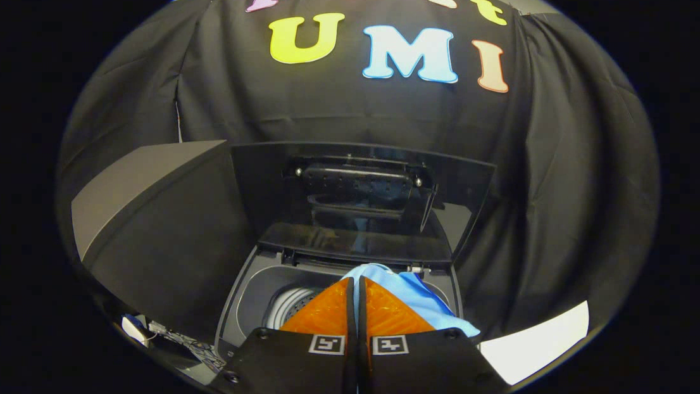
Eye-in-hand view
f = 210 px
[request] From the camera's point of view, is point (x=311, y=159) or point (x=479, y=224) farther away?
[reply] Point (x=479, y=224)
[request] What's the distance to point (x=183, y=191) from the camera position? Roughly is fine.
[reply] About 20 cm
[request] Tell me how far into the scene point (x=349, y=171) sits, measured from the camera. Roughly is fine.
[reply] About 23 cm
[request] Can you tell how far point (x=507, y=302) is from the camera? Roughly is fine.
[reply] About 55 cm
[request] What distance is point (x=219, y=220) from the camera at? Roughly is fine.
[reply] About 27 cm
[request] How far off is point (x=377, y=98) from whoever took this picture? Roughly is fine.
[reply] About 63 cm
